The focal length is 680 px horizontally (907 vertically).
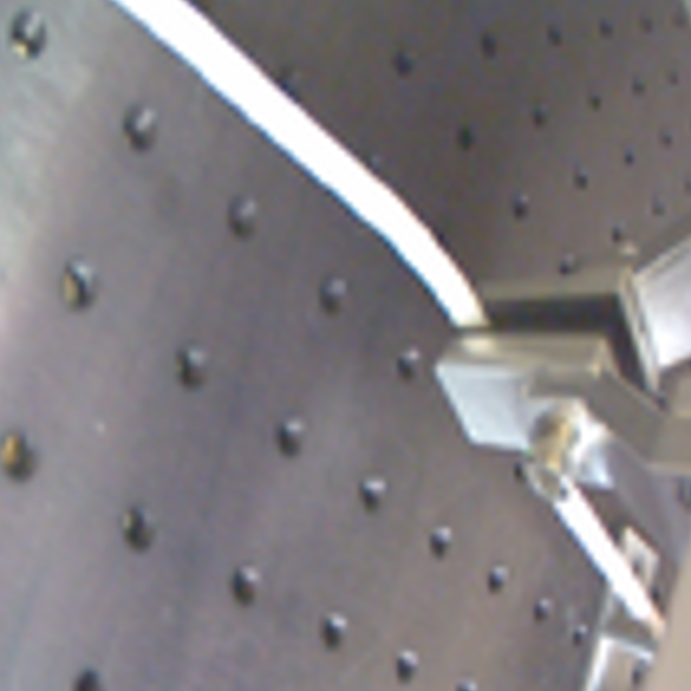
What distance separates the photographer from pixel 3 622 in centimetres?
9.7

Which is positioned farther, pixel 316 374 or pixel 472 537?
pixel 472 537

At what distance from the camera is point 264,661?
0.128 meters

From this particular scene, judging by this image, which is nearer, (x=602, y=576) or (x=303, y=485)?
(x=303, y=485)

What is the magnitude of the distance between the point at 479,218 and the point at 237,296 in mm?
71

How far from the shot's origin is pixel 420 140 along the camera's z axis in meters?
0.157

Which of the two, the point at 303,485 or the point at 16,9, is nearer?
the point at 16,9

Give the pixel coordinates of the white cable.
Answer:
(277, 120)

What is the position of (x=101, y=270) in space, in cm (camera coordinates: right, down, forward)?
(-4.1, -0.9, 10.9)

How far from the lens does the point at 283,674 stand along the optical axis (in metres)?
0.130

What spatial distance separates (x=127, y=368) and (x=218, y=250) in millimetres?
24

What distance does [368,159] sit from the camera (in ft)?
0.481

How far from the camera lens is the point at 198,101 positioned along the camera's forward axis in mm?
121

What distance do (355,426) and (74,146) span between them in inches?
2.77

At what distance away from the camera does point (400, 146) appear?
0.153 m

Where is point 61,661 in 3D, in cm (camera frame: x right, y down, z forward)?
(-4.7, 3.9, 10.3)

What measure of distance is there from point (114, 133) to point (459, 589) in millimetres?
112

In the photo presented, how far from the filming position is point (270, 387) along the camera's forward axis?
0.130m
